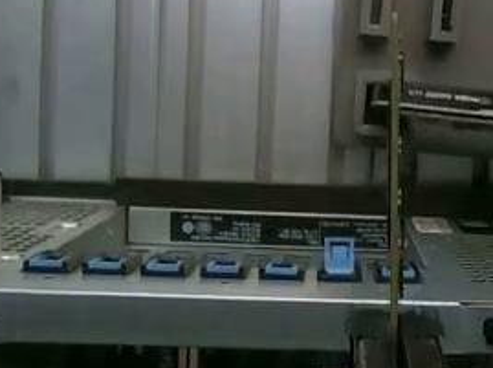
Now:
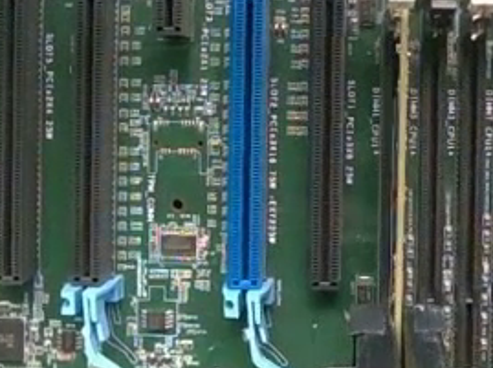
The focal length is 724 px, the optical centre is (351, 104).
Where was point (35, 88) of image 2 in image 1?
out of view
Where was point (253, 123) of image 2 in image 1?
out of view
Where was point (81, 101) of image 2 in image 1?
out of view
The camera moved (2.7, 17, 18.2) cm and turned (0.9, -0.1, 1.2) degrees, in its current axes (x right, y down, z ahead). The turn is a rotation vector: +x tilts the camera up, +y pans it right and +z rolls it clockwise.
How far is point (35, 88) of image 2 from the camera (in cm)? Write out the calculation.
In image 1: out of view, so can't triangulate
Depth by eye: about 18.8 cm
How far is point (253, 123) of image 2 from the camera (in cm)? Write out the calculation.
In image 1: out of view, so can't triangulate
Depth by eye: about 18.3 cm
